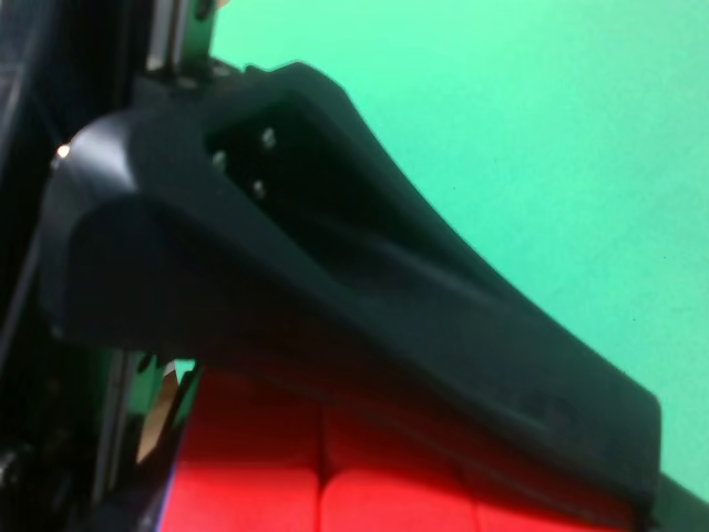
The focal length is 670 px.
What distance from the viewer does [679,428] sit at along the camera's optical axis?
1.017ft

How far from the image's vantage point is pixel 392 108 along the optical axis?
1.521ft

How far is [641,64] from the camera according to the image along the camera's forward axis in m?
0.398

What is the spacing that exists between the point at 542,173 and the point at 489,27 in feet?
0.413

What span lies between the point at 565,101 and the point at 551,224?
0.084 meters

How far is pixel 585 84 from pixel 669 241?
11.6 cm

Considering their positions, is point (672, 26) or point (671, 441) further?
point (672, 26)

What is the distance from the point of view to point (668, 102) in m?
0.381

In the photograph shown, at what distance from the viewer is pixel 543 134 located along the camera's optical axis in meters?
0.405

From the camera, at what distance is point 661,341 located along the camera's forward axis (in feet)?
1.080

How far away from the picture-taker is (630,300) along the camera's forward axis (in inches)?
13.51

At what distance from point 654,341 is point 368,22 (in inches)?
12.27

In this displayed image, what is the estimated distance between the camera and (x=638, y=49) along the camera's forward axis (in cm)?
40.4

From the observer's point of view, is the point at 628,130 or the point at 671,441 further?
the point at 628,130

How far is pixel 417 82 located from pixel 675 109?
165mm

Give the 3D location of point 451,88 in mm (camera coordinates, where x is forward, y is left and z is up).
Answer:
(450, -63, 119)

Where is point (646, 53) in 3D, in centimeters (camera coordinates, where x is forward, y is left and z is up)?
(40.0, -17.0, 12.5)

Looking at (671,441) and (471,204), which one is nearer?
(671,441)

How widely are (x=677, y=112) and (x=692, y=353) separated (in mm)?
139

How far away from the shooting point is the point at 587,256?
0.362 m

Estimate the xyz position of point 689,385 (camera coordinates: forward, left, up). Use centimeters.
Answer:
(31.6, -15.4, -5.5)
